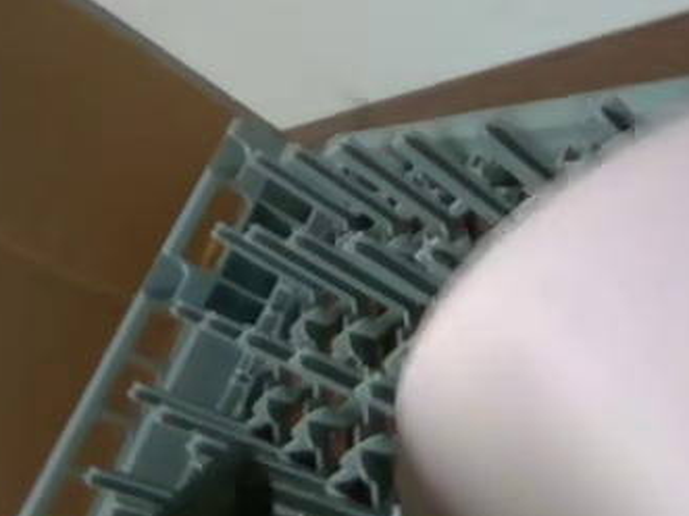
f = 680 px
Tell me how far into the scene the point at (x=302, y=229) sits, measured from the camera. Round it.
I'd estimate 0.49 m.
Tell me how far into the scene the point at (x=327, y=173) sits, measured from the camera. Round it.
I'd estimate 0.42 m.
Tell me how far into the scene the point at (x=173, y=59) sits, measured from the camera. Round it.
I'd estimate 0.65 m.
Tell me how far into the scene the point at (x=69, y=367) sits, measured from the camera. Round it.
I'd estimate 0.62 m.
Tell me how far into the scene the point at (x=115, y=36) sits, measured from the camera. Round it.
I'd estimate 0.63 m.
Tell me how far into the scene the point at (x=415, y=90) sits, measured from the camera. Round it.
I'd estimate 0.52 m.
